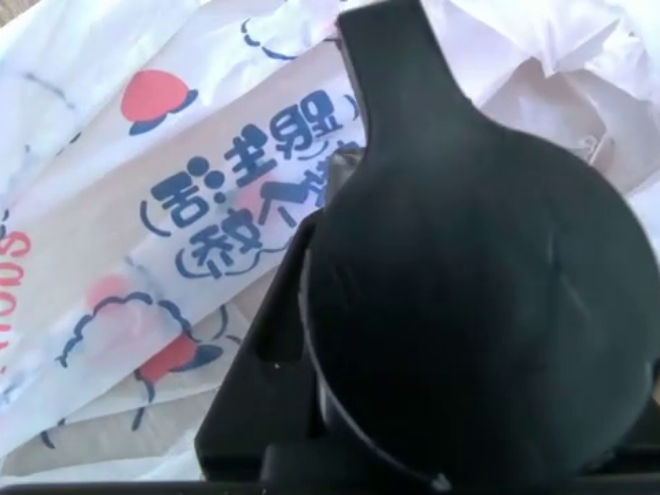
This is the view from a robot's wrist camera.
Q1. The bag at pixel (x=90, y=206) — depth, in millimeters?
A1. From the lens, the bag at pixel (x=90, y=206) is about 187 mm away.

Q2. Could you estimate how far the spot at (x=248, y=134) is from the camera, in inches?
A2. In camera coordinates, the spot at (x=248, y=134) has a depth of 8.0 in.

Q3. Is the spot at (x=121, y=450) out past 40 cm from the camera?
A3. No

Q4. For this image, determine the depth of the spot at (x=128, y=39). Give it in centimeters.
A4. From the viewpoint of this photo, the spot at (x=128, y=39) is 17.6 cm away.

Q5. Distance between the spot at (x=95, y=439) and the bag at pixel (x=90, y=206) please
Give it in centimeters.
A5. The estimated distance from the bag at pixel (x=90, y=206) to the spot at (x=95, y=439) is 10.0 cm.

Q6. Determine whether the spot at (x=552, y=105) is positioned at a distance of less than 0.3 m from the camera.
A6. Yes

